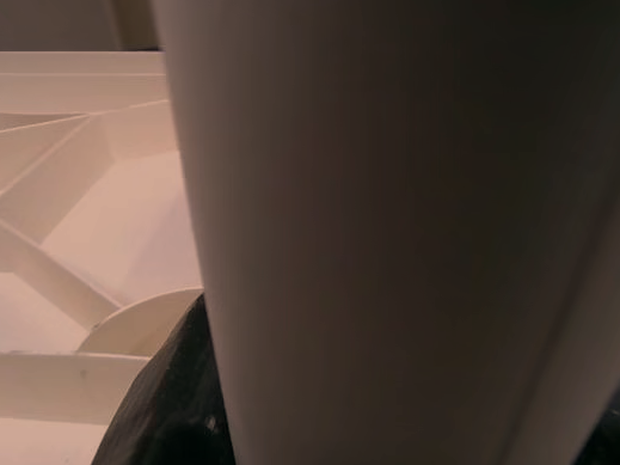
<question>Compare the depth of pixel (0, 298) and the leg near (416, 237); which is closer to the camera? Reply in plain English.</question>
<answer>I'd say the leg near (416, 237).</answer>
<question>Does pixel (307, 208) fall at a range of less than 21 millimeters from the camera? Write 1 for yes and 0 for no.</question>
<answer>0</answer>
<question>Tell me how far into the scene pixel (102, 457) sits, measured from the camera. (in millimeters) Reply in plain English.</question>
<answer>I'd estimate 60 millimeters.</answer>
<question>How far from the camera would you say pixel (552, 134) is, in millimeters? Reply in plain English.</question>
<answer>Its depth is about 46 millimeters.</answer>
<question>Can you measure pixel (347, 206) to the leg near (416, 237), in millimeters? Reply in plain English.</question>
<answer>About 8 millimeters, straight-line.</answer>
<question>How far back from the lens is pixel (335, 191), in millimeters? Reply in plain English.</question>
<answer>Approximately 50 millimeters.</answer>
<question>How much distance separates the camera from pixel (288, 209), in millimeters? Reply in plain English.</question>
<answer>Approximately 52 millimeters.</answer>
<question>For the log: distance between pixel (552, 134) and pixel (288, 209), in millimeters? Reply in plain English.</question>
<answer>I'd say 27 millimeters.</answer>
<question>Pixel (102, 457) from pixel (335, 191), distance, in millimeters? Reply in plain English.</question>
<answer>They're about 44 millimeters apart.</answer>
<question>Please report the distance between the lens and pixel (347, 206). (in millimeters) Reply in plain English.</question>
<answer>Pixel (347, 206) sits about 50 millimeters away.</answer>
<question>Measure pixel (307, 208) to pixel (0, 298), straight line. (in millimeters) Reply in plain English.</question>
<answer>Somewhere around 181 millimeters.</answer>
